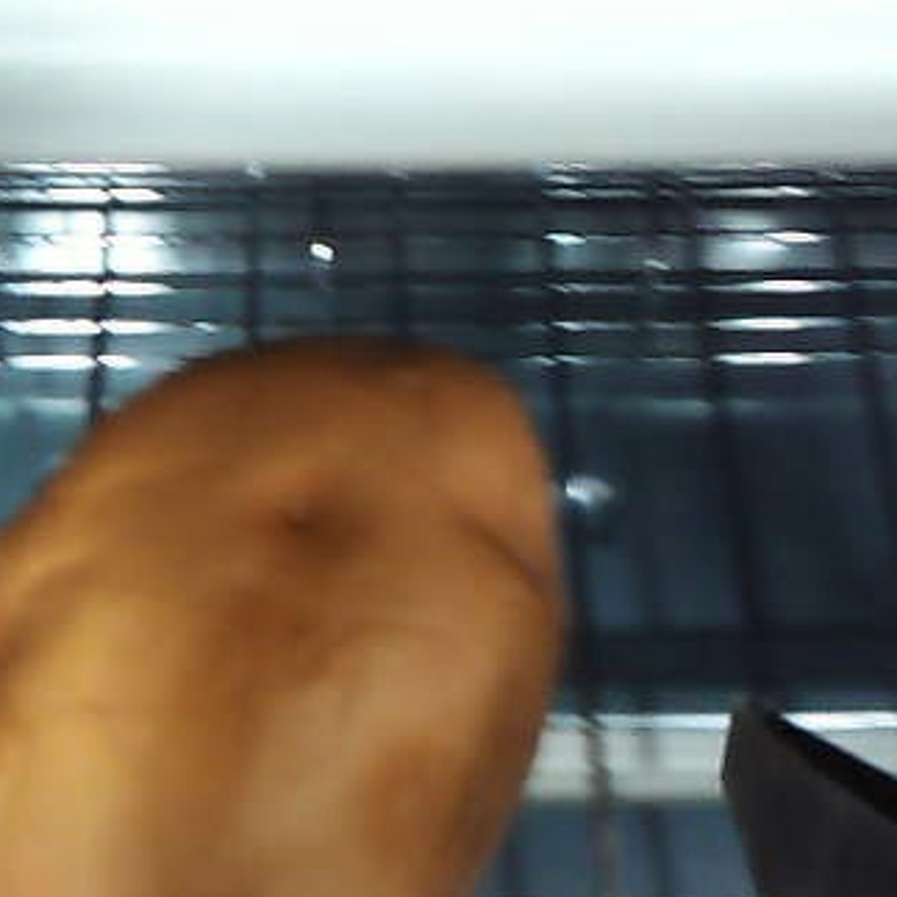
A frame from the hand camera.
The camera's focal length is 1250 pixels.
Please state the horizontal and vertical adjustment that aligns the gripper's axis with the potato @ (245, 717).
Left by 0.6 centimeters / up by 1.9 centimeters
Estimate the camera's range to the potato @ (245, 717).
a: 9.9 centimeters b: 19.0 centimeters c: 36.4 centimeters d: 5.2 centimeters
a: 9.9 centimeters
